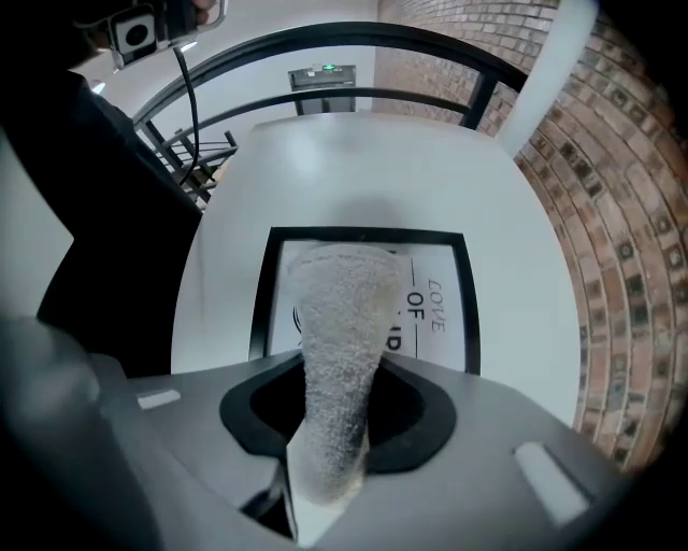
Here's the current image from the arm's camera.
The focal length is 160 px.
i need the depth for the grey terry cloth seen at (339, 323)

Around 0.084 meters.

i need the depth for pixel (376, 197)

Around 0.181 meters.

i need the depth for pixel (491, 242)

Around 0.159 meters.

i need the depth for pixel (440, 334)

Around 0.129 meters.

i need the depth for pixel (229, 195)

Around 0.195 meters.

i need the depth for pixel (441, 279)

Around 0.146 meters.

